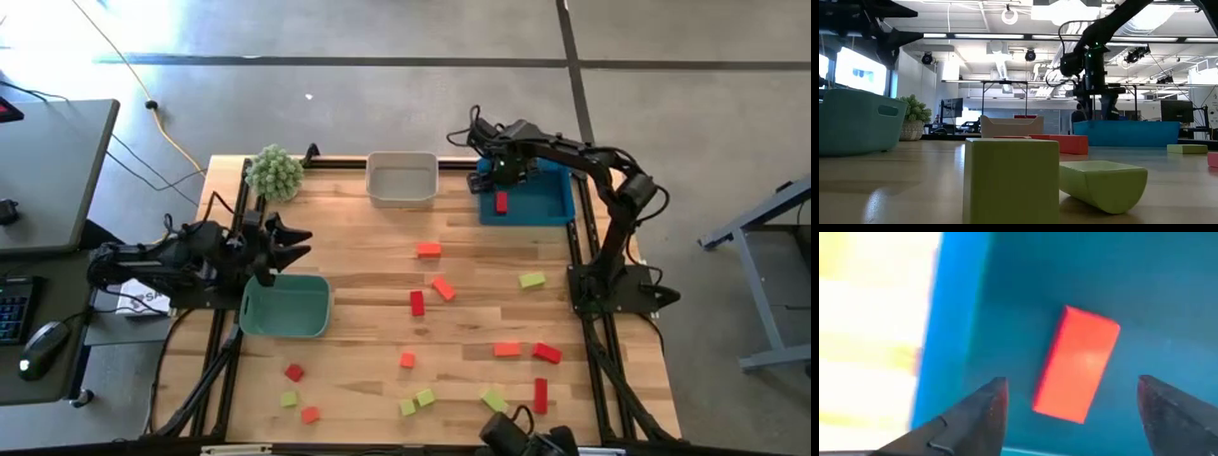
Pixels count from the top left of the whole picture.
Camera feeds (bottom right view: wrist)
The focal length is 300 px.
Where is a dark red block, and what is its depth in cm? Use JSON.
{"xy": [1076, 365], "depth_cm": 16.8}
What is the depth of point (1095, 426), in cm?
19.9
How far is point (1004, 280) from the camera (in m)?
0.167
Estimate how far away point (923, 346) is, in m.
0.113
